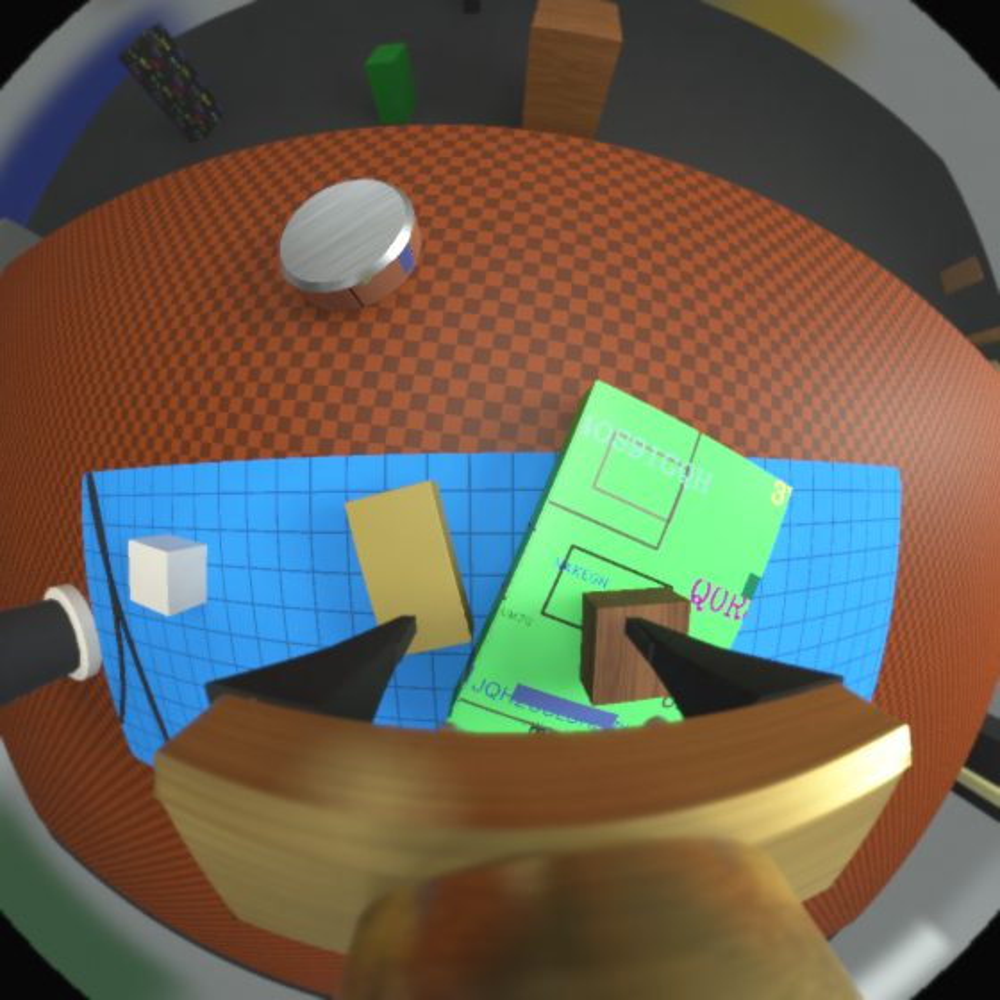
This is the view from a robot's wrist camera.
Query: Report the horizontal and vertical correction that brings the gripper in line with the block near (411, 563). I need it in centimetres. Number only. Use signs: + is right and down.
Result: (-5.1, -1.5)
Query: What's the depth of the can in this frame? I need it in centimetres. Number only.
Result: 17.8
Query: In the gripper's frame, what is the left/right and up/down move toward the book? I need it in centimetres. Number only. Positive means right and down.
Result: (+4.4, -2.8)
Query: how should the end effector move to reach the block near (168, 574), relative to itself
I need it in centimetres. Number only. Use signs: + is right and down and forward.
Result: (-20.1, -0.3, +3.0)
